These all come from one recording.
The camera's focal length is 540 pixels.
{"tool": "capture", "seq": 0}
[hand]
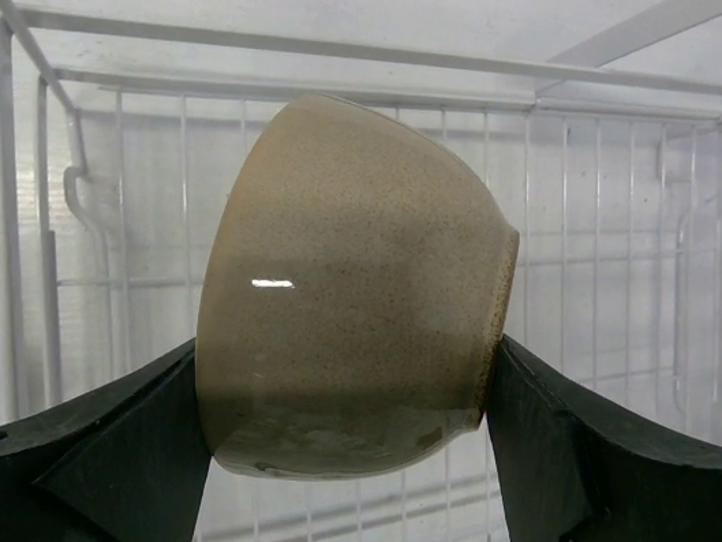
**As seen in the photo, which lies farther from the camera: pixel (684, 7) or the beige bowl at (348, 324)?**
pixel (684, 7)

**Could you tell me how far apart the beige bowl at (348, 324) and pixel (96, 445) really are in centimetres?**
5.4

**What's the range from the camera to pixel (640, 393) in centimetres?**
39.9

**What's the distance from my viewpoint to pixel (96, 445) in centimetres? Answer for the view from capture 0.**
8.1

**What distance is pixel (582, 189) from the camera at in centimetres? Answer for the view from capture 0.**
37.3

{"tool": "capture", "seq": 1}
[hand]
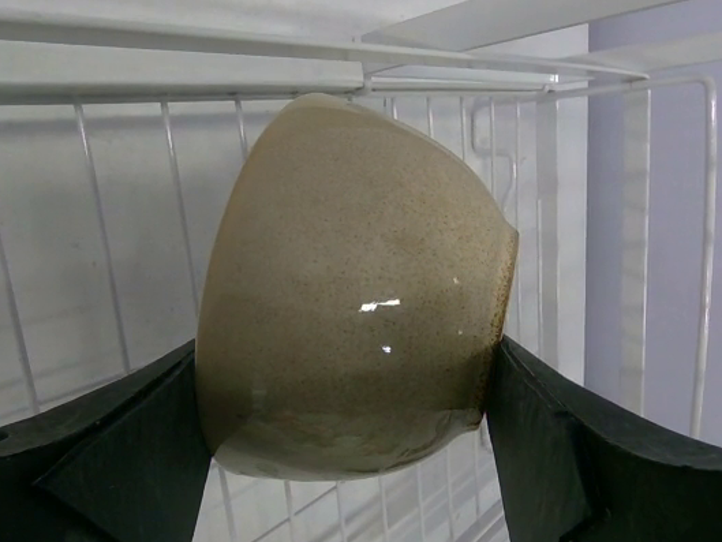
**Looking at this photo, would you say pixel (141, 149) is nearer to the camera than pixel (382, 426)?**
No

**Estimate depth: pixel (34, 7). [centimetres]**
18.0

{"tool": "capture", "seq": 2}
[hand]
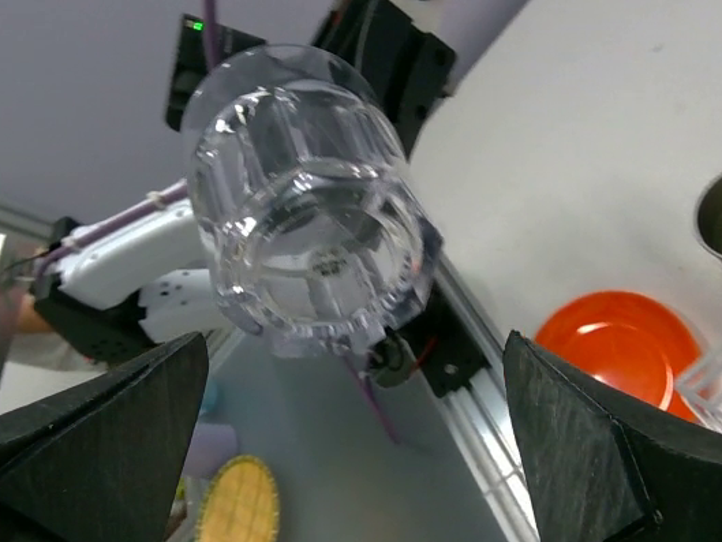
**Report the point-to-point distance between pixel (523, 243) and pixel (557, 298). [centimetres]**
7.9

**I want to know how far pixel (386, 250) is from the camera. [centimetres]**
15.3

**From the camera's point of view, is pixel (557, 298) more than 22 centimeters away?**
Yes

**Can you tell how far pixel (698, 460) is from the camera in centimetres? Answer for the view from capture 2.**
6.4

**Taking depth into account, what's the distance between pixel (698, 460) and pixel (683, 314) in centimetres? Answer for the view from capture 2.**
43.6

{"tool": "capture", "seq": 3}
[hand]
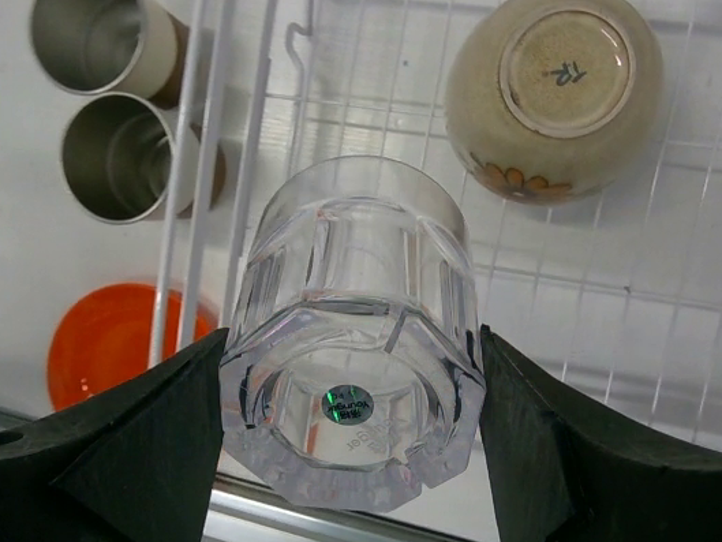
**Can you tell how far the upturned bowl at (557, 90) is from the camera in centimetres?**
24.7

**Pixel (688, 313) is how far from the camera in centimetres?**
34.0

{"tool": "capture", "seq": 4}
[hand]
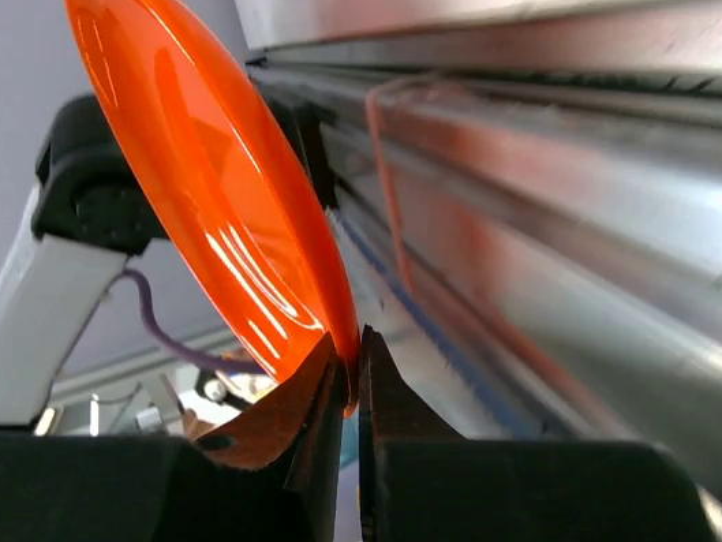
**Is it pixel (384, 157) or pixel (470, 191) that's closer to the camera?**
pixel (470, 191)

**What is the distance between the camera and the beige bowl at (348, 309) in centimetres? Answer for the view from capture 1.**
11.4

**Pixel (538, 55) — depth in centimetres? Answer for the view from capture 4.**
8.1

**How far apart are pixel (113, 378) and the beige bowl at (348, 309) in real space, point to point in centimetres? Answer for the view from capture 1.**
13.8

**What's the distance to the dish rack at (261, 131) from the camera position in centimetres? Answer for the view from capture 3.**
38.7

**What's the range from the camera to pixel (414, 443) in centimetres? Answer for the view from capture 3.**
13.5

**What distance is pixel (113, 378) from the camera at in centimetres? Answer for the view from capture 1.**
21.0

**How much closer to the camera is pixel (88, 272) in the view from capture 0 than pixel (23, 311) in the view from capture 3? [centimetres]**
16.9

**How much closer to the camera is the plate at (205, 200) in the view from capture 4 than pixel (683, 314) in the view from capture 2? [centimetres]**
24.9

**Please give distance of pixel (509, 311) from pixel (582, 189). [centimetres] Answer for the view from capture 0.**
10.3

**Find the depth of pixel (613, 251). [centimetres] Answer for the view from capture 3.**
34.6

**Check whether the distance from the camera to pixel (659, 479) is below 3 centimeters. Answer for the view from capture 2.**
No

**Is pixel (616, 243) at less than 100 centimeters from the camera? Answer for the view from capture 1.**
Yes

